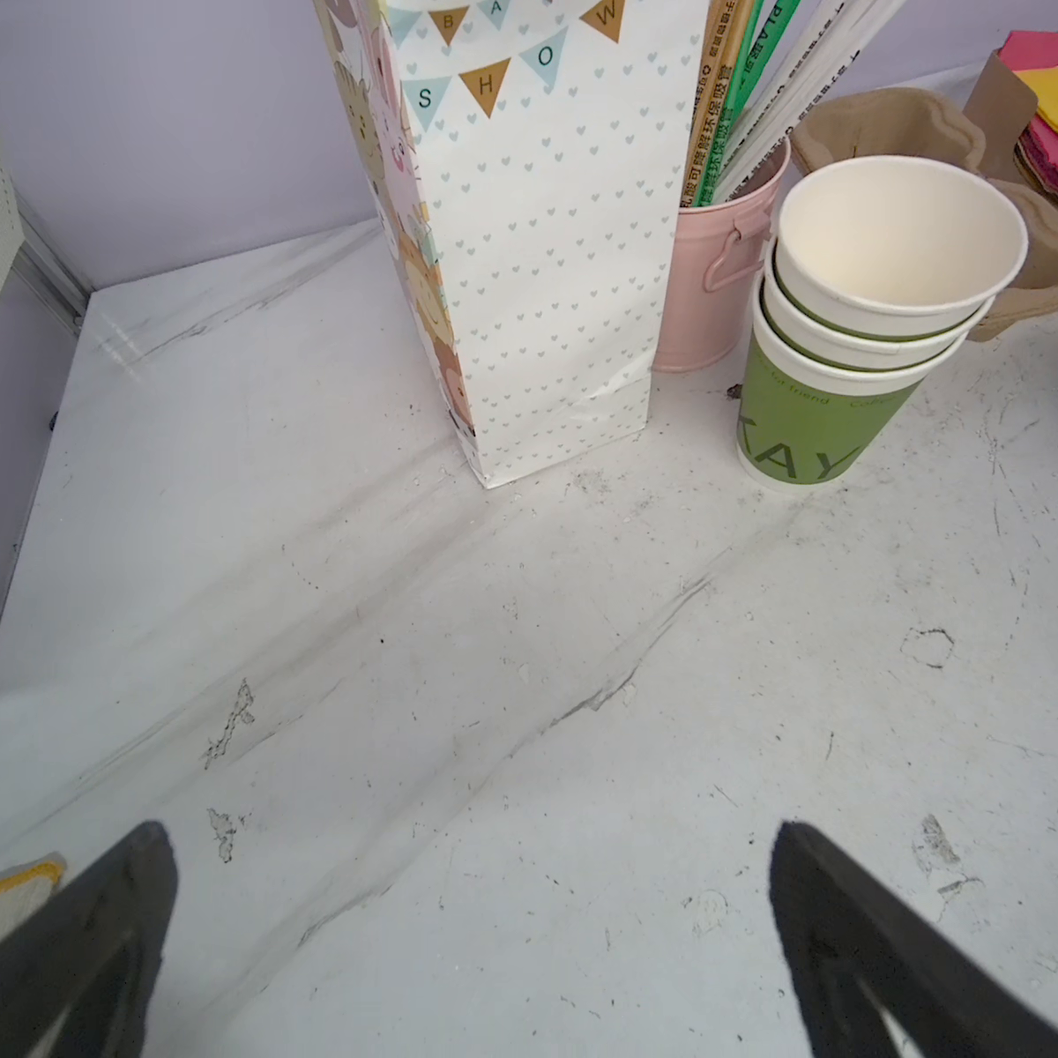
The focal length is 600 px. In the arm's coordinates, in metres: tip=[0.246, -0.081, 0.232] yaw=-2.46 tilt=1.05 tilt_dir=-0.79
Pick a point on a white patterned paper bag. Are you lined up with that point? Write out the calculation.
White patterned paper bag: at (521, 108)
Going straight down, the gripper lands at: (553, 913)
Gap right in the image ≈ 0.019 m (measured in the arm's xy plane; from this camera angle, the point appears left of the landing spot)
Gap up in the image ≈ 0.224 m
Image right, in the arm's axes = (cos(yaw), sin(yaw)) = (cos(-2.46), sin(-2.46)) = (-0.777, -0.630)
Image up, in the arm's axes = (-sin(yaw), cos(yaw)) = (0.630, -0.777)
Move = gap right × image right + gap up × image up = 0.019 × (-0.777, -0.630) + 0.224 × (0.630, -0.777) = (0.126, -0.186) m
Target = tip + move = (0.246, -0.081) + (0.126, -0.186) = (0.372, -0.267) m
Distance to move = √(0.126² + (-0.186)²) = 0.225 m
Lined up (within 0.02 m)? 0.225 ≥ 0.02, so no
